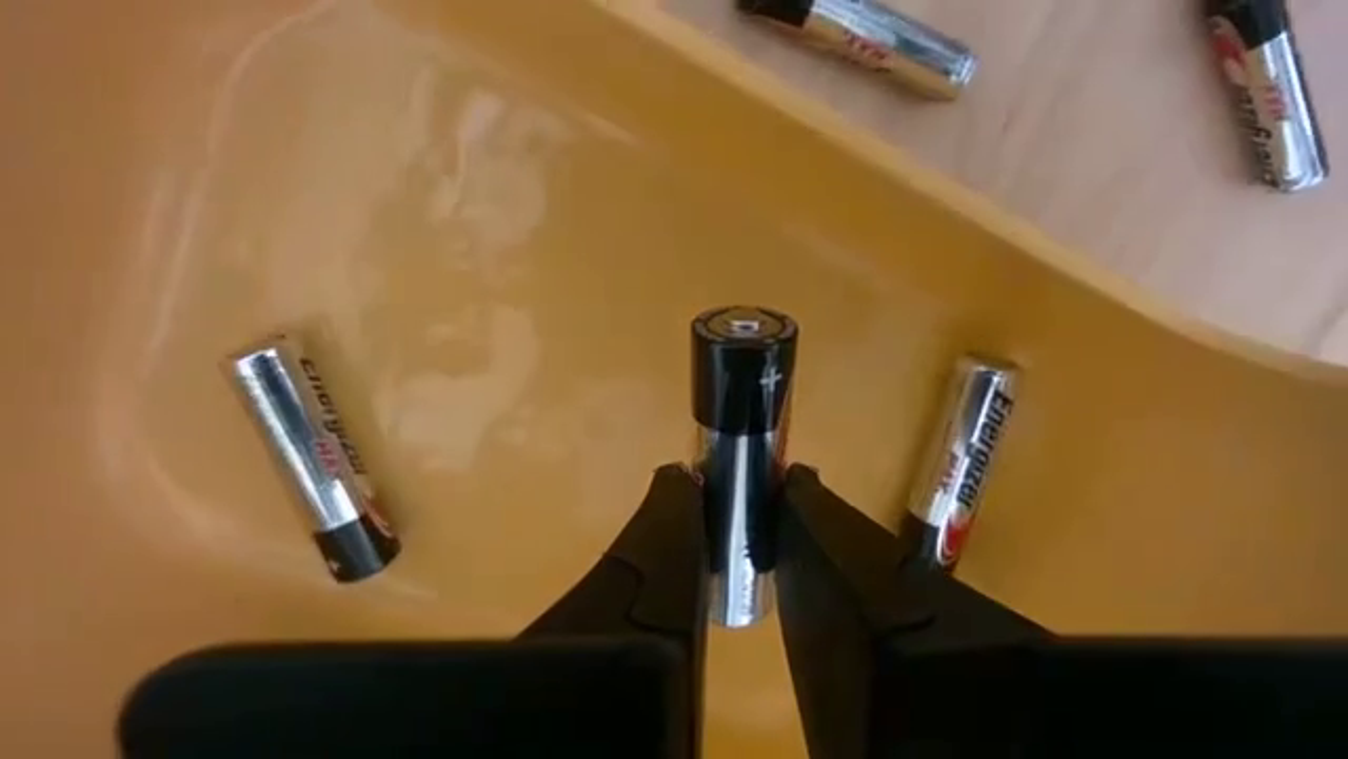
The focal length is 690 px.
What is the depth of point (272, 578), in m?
0.143
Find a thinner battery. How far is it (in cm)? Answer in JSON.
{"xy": [980, 399], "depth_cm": 14.2}
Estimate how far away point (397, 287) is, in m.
0.131
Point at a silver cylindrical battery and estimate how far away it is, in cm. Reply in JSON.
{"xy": [742, 334], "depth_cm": 9.2}
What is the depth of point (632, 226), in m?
0.133
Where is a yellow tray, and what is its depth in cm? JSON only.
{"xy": [466, 186], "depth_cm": 12.7}
